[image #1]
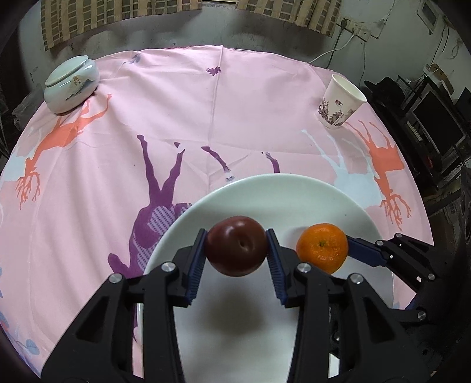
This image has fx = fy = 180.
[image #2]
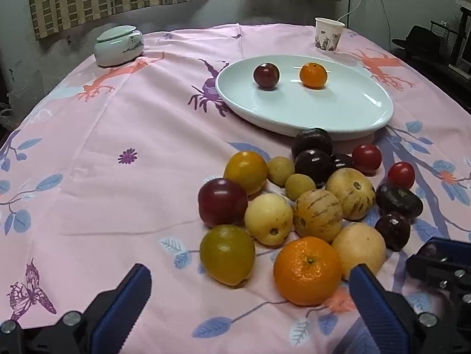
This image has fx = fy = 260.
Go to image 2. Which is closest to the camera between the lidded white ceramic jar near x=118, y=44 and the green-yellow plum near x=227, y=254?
The green-yellow plum is the nearer one.
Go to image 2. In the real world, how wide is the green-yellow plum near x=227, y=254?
Roughly 3.7cm.
